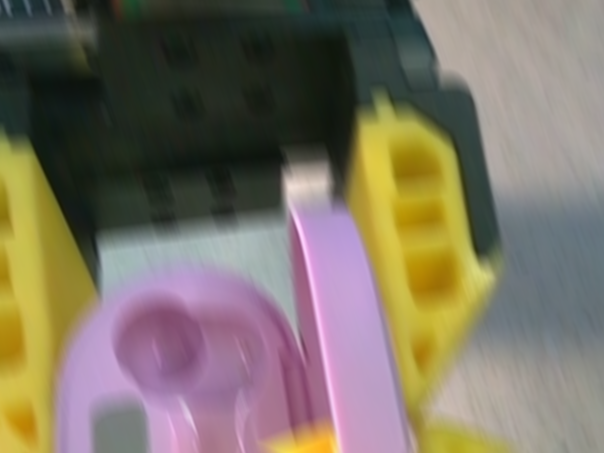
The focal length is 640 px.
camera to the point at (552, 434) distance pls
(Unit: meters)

approx. 0.36 metres

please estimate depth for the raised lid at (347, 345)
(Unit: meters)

approx. 0.08 metres

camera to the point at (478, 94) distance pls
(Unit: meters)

approx. 0.57 metres

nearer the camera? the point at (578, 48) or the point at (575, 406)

the point at (575, 406)

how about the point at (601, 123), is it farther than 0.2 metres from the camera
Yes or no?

yes

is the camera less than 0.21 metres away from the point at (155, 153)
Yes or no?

yes

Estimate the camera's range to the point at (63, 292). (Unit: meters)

approx. 0.13 metres

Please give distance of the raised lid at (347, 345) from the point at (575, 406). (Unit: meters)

approx. 0.35 metres

